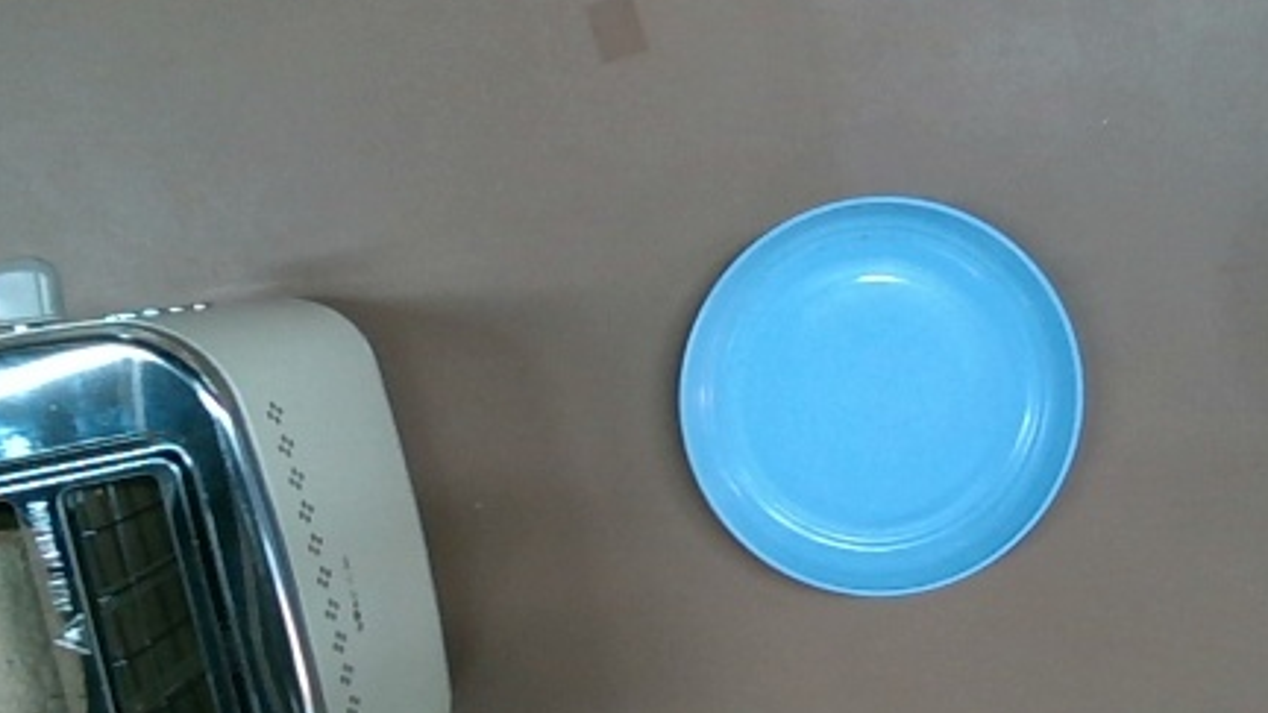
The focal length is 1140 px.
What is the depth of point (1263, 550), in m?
0.597
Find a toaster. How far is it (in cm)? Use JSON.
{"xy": [195, 462], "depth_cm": 39.7}
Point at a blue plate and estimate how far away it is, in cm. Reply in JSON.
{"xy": [882, 362], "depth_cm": 57.4}
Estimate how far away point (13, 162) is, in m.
0.566
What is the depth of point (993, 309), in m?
0.570
